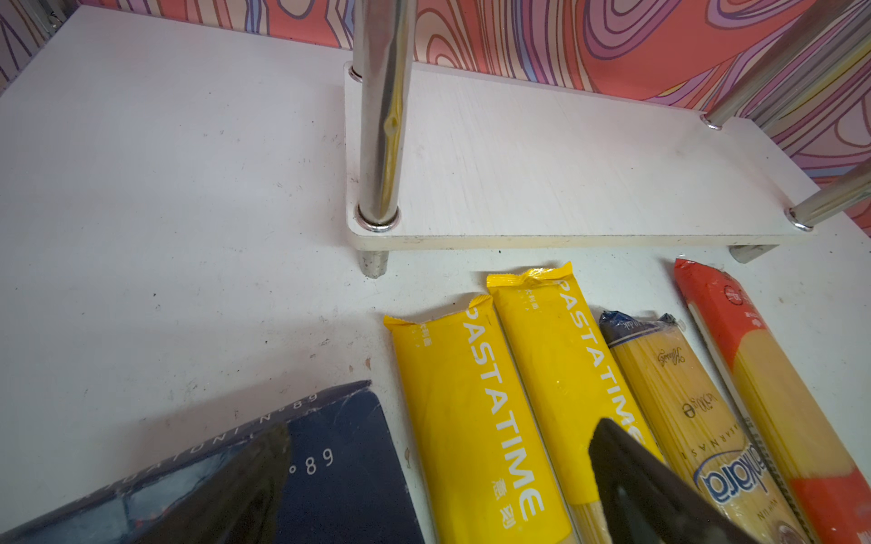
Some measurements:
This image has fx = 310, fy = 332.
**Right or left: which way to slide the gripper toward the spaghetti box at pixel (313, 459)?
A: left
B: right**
A

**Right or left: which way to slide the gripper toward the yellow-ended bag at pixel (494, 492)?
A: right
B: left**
A

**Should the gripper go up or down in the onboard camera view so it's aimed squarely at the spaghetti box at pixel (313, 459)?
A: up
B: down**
B

